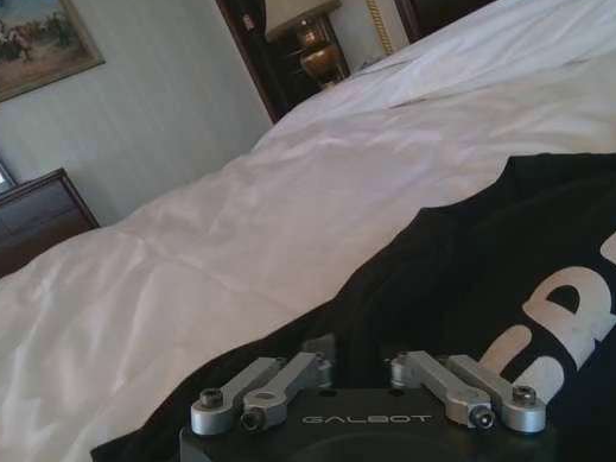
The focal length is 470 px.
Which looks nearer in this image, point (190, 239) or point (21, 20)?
point (190, 239)

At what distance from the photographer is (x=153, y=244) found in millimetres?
736

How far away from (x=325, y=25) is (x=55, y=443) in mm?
2654

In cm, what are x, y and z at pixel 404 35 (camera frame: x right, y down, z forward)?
(45.6, -92.7, 220.2)

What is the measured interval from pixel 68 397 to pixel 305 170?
49.7 cm

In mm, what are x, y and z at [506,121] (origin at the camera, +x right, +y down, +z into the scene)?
(244, -135, 566)

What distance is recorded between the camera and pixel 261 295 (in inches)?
14.64

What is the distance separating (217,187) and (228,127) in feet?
8.765

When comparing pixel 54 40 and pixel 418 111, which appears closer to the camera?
pixel 418 111

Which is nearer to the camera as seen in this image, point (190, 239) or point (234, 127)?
point (190, 239)

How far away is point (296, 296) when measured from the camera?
0.342 m

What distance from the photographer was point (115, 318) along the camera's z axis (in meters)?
0.485

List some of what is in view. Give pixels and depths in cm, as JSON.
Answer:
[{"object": "black cloth", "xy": [586, 308], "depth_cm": 18.1}]

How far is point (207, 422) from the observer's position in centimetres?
13.0

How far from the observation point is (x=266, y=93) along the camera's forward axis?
3.555 metres

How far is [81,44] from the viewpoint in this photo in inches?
120.10

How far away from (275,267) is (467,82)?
0.620 m

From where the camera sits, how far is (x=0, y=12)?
2.835m
